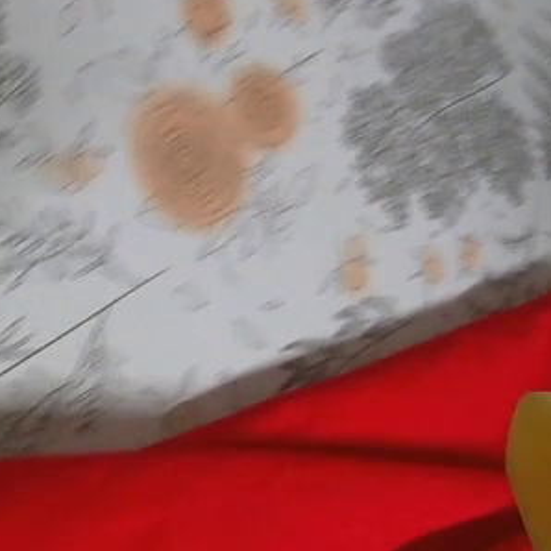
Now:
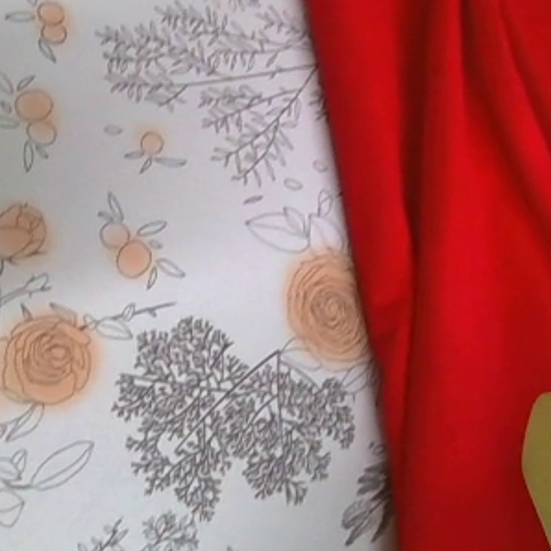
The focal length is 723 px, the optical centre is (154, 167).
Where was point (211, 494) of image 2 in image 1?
out of view
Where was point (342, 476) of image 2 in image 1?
out of view
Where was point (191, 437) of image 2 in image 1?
out of view
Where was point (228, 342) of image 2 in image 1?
out of view
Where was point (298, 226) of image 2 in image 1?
out of view
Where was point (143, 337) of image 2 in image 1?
out of view
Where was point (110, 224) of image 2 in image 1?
out of view
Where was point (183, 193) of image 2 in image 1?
out of view
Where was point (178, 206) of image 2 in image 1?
out of view
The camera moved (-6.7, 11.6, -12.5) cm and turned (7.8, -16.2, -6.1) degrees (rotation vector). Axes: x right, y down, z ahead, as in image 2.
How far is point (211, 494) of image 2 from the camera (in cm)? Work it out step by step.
Same point in image 1: out of view, so can't triangulate
Depth ~ 22.1 cm
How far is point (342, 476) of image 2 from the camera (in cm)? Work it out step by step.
Same point in image 1: out of view, so can't triangulate
Depth ~ 23.9 cm
